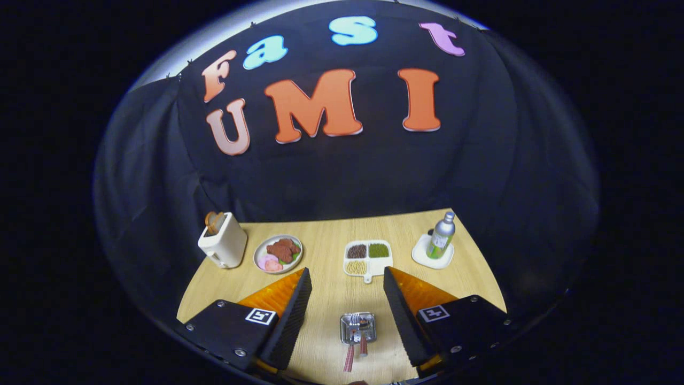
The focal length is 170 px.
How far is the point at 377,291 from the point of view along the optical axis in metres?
0.414

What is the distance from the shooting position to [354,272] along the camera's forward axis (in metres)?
0.479

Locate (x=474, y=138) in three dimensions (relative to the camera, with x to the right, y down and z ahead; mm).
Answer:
(481, -264, 489)

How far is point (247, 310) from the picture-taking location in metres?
0.062

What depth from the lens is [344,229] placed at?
69.2 centimetres

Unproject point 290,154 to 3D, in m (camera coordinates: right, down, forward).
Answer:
(-0.231, -0.210, 0.672)

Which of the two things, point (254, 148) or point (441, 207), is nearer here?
point (254, 148)

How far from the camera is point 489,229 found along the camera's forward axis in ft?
2.134

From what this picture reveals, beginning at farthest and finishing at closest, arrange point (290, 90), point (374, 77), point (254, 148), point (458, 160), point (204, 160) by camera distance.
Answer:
point (204, 160), point (254, 148), point (458, 160), point (290, 90), point (374, 77)

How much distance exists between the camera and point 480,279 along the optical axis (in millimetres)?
344

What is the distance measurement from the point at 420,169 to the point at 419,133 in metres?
0.167

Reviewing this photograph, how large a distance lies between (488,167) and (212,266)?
125.3 cm

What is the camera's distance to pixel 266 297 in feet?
0.291

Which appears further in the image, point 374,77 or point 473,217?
point 473,217

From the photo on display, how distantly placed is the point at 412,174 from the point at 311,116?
1.508 feet

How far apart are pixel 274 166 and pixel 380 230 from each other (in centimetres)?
54.5

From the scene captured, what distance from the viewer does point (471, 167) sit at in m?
0.568

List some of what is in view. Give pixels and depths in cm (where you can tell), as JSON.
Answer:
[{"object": "toaster", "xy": [223, 247], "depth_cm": 47.5}, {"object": "bottle", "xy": [442, 235], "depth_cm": 40.1}, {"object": "divided tray", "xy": [367, 258], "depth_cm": 52.1}, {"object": "small shiny plate", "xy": [358, 328]}]
